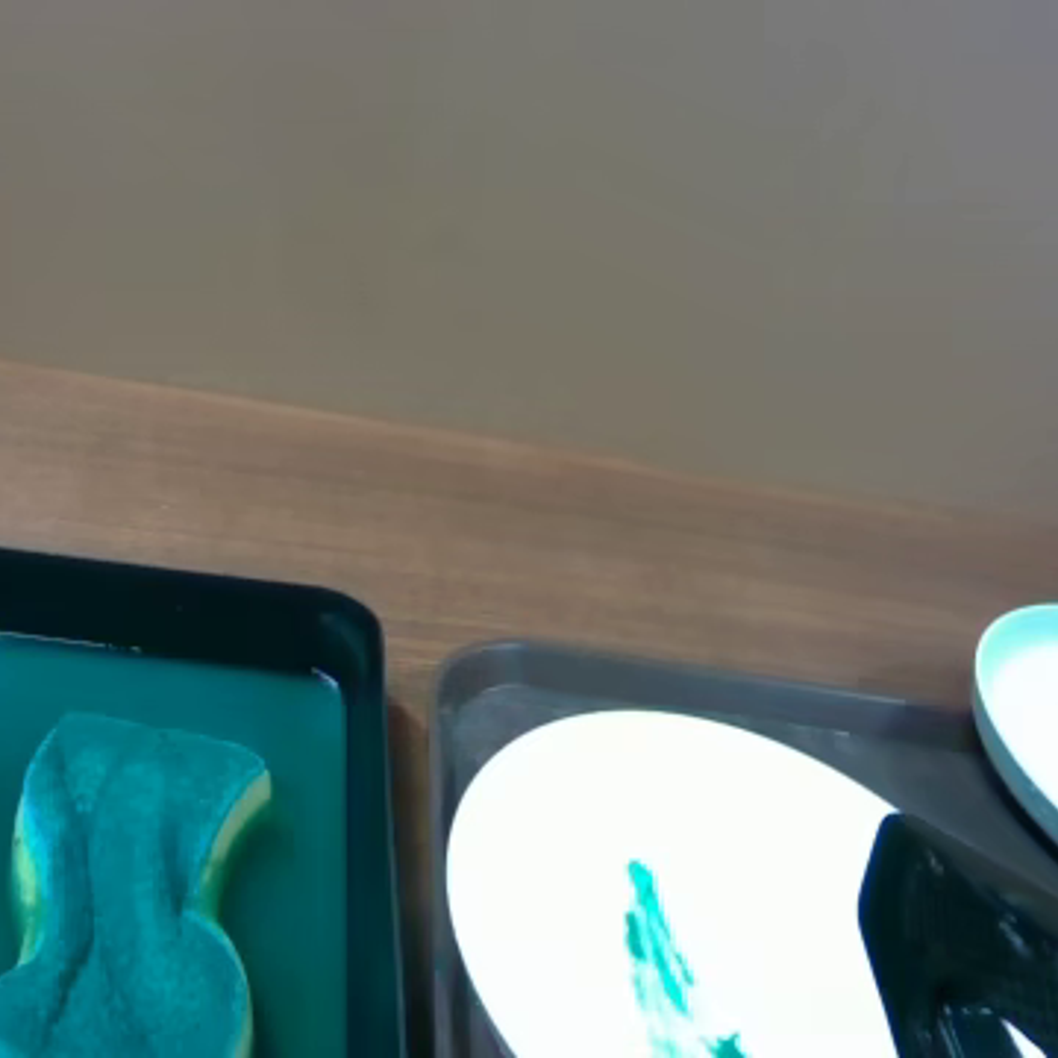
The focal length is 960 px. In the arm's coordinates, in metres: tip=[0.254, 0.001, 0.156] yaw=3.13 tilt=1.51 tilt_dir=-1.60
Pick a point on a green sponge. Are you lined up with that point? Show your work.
Green sponge: pixel (124, 985)
Spot straight below the gripper: below the picture
Gap right in the picture ≈ -0.038 m
Gap up in the picture ≈ 0.077 m
Picture right, in the arm's axes = (cos(yaw), sin(yaw)) = (cos(3.13), sin(3.13)) = (-1.000, 0.012)
Picture up, in the arm's axes = (-sin(yaw), cos(yaw)) = (-0.012, -1.000)
Move = gap right × picture right + gap up × picture up = -0.038 × (-1.000, 0.012) + 0.077 × (-0.012, -1.000) = (0.037, -0.077) m
New position = tip + move = (0.254, 0.001) + (0.037, -0.077) = (0.291, -0.076) m
Length of the move = √(0.037² + (-0.077)²) = 0.085 m
Lined up (within 0.02 m)? 0.085 ≥ 0.02, so no
